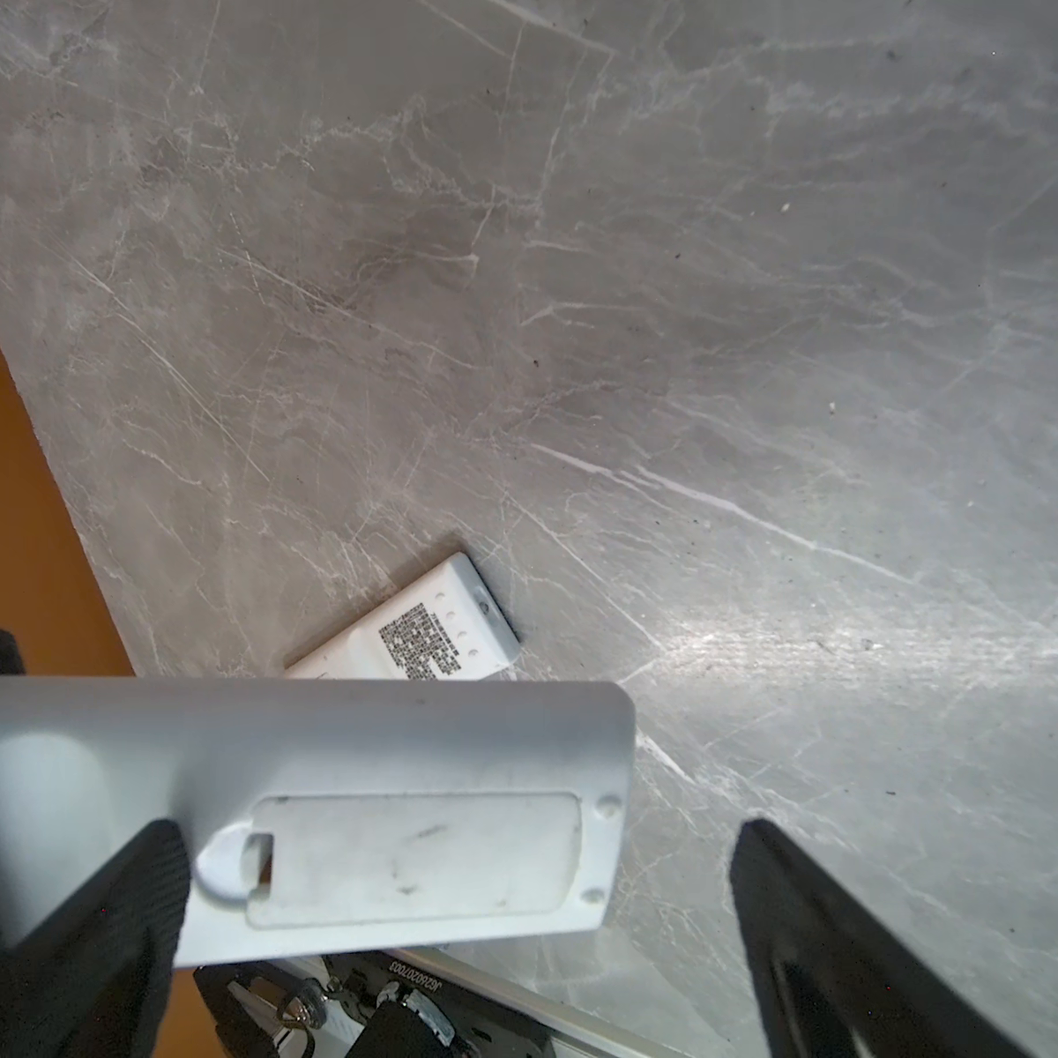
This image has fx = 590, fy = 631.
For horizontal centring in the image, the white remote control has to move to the right.
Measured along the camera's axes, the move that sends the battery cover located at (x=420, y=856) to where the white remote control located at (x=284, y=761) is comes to 22 mm left, 19 mm up and 7 mm back.
